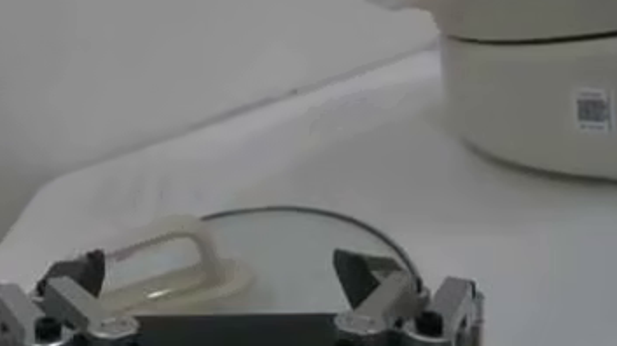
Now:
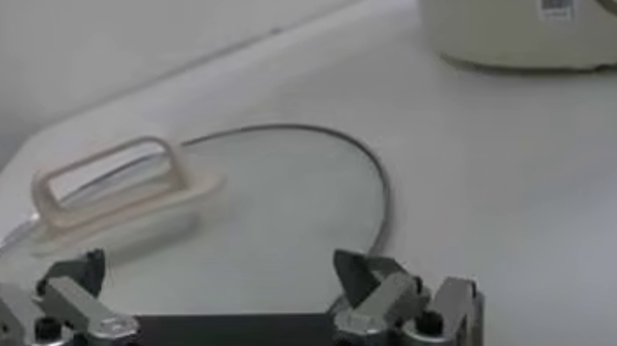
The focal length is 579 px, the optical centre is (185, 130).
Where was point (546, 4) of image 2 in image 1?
[582, 116]
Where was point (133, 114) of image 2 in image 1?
[149, 173]
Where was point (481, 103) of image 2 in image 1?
[512, 205]
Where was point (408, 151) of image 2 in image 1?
[438, 252]
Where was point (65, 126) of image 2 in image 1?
[79, 179]
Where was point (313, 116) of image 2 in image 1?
[337, 198]
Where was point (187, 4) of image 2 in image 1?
[206, 63]
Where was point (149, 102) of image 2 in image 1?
[165, 161]
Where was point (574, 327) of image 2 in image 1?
out of view
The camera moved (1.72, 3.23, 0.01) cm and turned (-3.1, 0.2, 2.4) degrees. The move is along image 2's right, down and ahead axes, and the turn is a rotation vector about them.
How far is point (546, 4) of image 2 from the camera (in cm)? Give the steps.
Same point in image 1: (582, 116)
Lens distortion: small
With the camera's turn undone = (582, 116) rotated by (3.1, -0.2, -2.4) degrees = (579, 68)
Disparity in y = 68 - 4 = 64 px
Pixels from centre = 68 - 130 = -62 px
Depth = (focal length * move down - pixels from centre * move ahead) / disparity = (579 * 3.23 - (-62) * 0.01) / 64 = (1870.17 - (-0.62)) / 64 = 1870.79 / 64 = 29.2 cm
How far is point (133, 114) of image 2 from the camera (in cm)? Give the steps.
Same point in image 1: (149, 173)
Lens distortion: small
With the camera's turn undone = (149, 173) rotated by (3.1, -0.2, -2.4) degrees = (148, 143)
Disparity in y = 143 - 114 = 29 px
Pixels from centre = 143 - 130 = 13 px
Depth = (focal length * move down - pixels from centre * move ahead) / disparity = (579 * 3.23 - 13 * 0.01) / 29 = (1870.17 - 0.13) / 29 = 1870.04 / 29 = 64.5 cm
